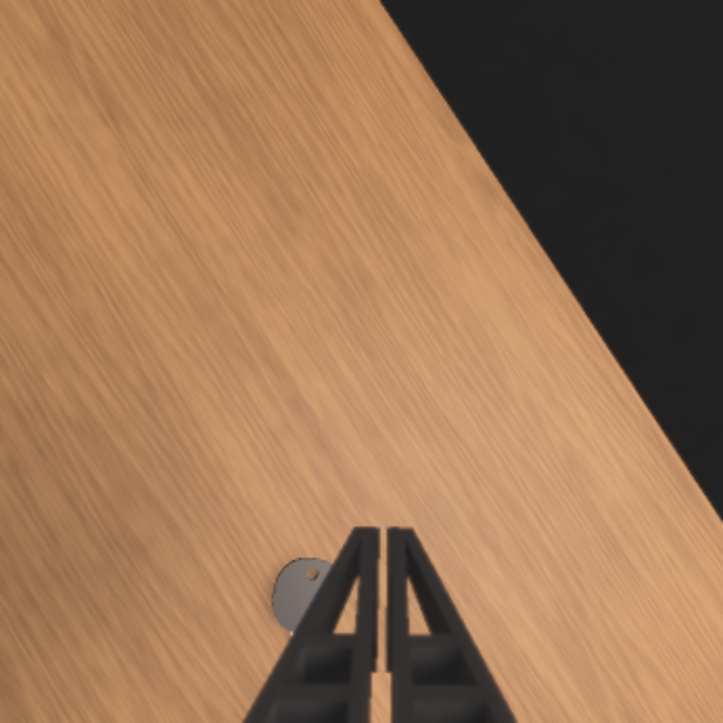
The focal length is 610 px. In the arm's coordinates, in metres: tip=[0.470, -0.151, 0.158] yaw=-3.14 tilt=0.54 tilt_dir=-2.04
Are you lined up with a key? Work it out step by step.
Key: at (297, 590)
Going straight down, the gripper lands at: (292, 495)
Offset right in the image ~ 0.003 m
Offset up in the image ~ -0.032 m
Image right, in the arm's axes = (cos(yaw), sin(yaw)) = (cos(-3.14), sin(-3.14)) = (-1.000, -0.002)
Image up, in the arm's axes = (-sin(yaw), cos(yaw)) = (0.002, -1.000)
Move = offset right * image right + offset up * image up = 0.003 * (-1.000, -0.002) + (-0.032) * (0.002, -1.000) = (-0.003, 0.032) m
New position = tip + move = (0.470, -0.151) + (-0.003, 0.032) = (0.467, -0.119) m
Distance to move = sqrt((-0.003)**2 + 0.032**2) = 0.032 m
Lined up (within 0.02 m)? 0.032 >= 0.02, so no
